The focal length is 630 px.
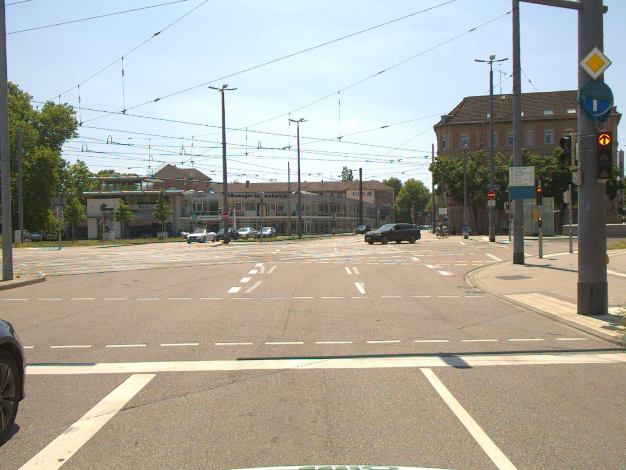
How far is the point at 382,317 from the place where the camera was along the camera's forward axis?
1124cm

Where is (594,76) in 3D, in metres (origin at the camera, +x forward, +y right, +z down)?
(11.30, 5.04, -2.71)

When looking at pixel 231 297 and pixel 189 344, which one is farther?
pixel 231 297

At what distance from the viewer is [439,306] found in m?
13.0

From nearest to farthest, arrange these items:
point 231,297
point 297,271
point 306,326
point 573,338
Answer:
point 573,338 → point 306,326 → point 231,297 → point 297,271

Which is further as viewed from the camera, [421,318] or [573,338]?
[421,318]

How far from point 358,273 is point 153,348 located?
13709mm

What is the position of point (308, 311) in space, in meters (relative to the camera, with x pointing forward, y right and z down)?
(12.08, -0.08, 1.39)

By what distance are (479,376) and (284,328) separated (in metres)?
3.82

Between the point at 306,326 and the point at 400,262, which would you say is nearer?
the point at 306,326

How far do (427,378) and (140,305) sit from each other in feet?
25.6

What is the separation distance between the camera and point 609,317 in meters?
10.9

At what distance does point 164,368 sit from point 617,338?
6.37m

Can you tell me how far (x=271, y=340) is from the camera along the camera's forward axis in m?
8.85

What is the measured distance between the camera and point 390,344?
28.1ft

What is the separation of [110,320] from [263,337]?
320 centimetres

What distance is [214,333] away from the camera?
30.6ft

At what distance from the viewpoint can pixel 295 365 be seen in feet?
23.9

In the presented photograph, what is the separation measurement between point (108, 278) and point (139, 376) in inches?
530

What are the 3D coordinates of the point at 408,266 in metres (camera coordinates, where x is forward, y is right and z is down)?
(24.38, 3.67, 1.18)

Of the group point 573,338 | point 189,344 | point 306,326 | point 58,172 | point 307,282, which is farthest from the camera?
point 58,172

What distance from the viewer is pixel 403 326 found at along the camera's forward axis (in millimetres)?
10165

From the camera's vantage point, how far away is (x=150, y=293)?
15428mm
